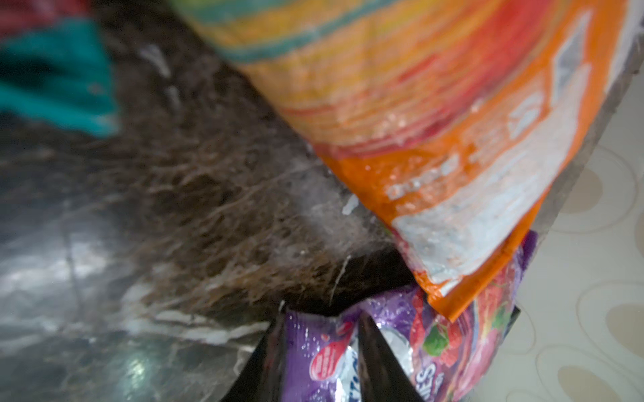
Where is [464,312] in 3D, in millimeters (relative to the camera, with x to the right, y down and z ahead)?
(66, 50, 105)

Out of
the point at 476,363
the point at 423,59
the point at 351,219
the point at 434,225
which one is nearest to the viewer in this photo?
the point at 423,59

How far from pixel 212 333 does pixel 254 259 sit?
1.23 inches

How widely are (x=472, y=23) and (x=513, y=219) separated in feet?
0.20

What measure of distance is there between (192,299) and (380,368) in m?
0.06

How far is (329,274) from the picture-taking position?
9.8cm

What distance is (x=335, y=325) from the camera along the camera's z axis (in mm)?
82

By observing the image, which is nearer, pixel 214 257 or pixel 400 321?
pixel 214 257

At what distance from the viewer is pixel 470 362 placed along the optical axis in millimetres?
117

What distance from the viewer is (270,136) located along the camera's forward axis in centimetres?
6.2

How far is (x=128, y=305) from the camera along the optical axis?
2.48 inches

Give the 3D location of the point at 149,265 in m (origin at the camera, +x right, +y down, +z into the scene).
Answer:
(-0.047, 0.017, 0.061)

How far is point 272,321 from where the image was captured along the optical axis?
0.09 m

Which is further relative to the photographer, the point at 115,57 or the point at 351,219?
the point at 351,219

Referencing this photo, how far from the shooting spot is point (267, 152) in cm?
6.4

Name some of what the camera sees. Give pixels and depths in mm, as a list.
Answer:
- orange pouch (435, 121): 44 mm
- purple pouch (314, 365): 78 mm

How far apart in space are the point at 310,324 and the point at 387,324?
0.03 m

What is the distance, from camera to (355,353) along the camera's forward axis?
0.08 meters
